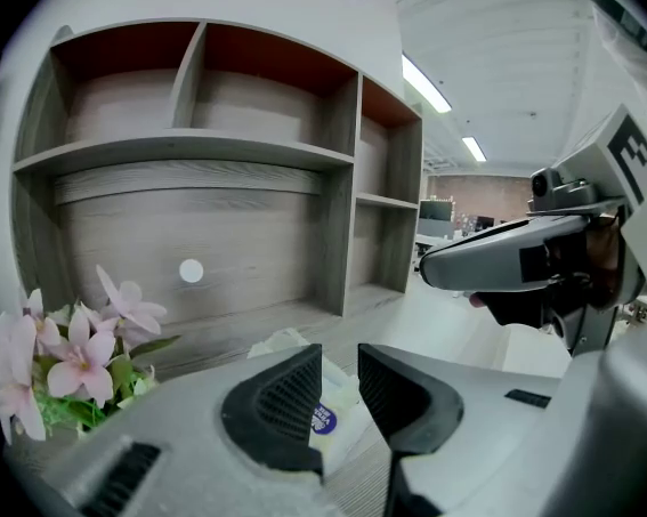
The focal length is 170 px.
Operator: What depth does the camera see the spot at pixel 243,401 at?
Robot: About 5.0 centimetres.
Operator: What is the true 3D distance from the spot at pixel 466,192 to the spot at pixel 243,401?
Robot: About 559.0 centimetres.
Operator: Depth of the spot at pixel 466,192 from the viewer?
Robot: About 363.1 centimetres.
